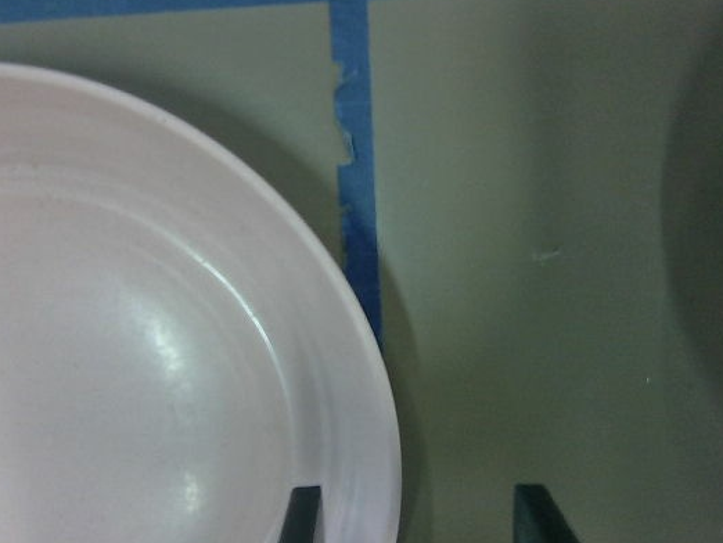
Q1. Estimate depth: the spot at pixel x=112, y=164. Answer in cm.
A1. 17.4

Q2. The spot at pixel x=121, y=151 and the spot at pixel x=104, y=54: distance? Answer in cm.
A2. 2.6

Q3. Depth of the spot at pixel x=578, y=139 from the viewer? Answer in cm.
A3. 17.1

